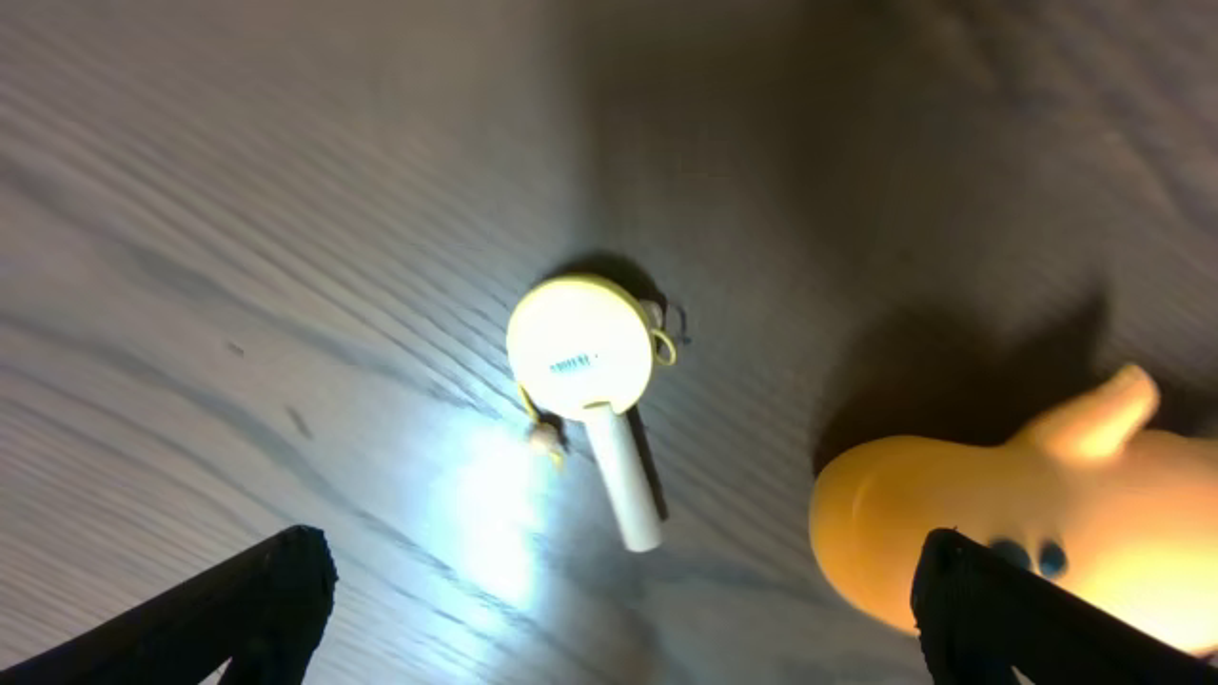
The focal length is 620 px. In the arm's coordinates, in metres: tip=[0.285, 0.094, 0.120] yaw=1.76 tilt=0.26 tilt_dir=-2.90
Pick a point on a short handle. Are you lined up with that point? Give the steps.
Short handle: pixel (611, 436)
Going straight down, the gripper lands at: (615, 377)
Gap right in the picture ≈ -0.001 m
Gap up in the picture ≈ -0.023 m
Picture right, in the arm's axes = (cos(yaw), sin(yaw)) = (cos(1.76), sin(1.76)) = (-0.188, 0.982)
Picture up, in the arm's axes = (-sin(yaw), cos(yaw)) = (-0.982, -0.188)
Move = gap right × picture right + gap up × picture up = -0.001 × (-0.188, 0.982) + (-0.023) × (-0.982, -0.188) = (0.023, 0.003) m
Goal = tip + move = (0.285, 0.094) + (0.023, 0.003) = (0.308, 0.097) m
Length of the move = √(0.023² + 0.003²) = 0.023 m
Lined up (within 0.02 m)? 0.023 ≥ 0.02, so no
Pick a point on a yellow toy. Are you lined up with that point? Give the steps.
Yellow toy: pixel (1085, 497)
Going straight down, the gripper lands at: (615, 377)
Gap right in the picture ≈ 0.124 m
Gap up in the picture ≈ -0.018 m
Picture right, in the arm's axes = (cos(yaw), sin(yaw)) = (cos(1.76), sin(1.76)) = (-0.188, 0.982)
Picture up, in the arm's axes = (-sin(yaw), cos(yaw)) = (-0.982, -0.188)
Move = gap right × picture right + gap up × picture up = 0.124 × (-0.188, 0.982) + (-0.018) × (-0.982, -0.188) = (-0.006, 0.125) m
Goal = tip + move = (0.285, 0.094) + (-0.006, 0.125) = (0.279, 0.219) m
Length of the move = √((-0.006)² + 0.125²) = 0.125 m
Lined up (within 0.02 m)? 0.125 ≥ 0.02, so no
